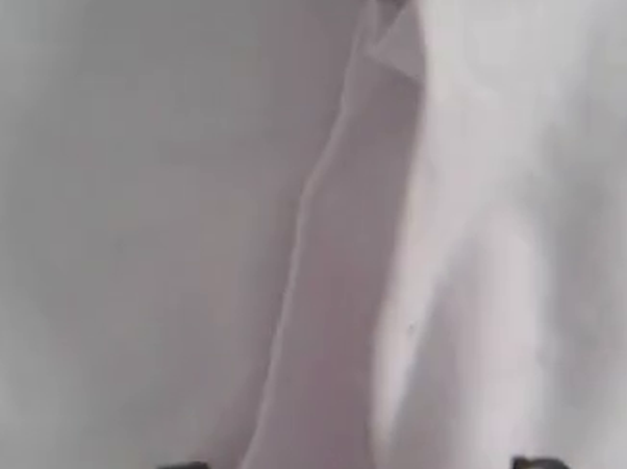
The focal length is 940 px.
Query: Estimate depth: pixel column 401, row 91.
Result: Roughly 7.1in
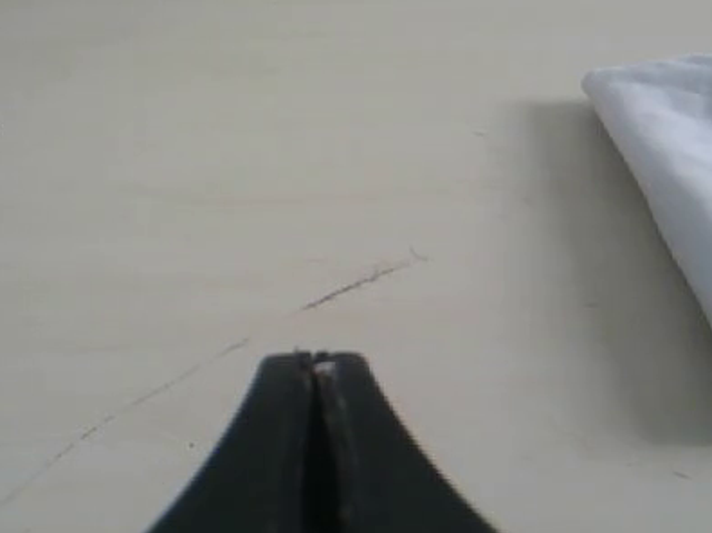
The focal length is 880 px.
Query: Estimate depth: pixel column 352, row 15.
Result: Roughly 23.4in
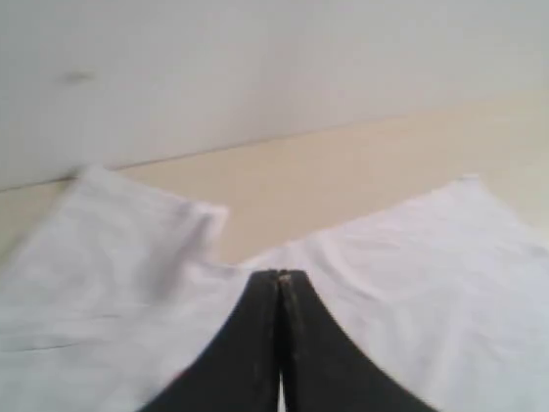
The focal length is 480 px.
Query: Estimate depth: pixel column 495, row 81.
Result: Roughly 30.4in
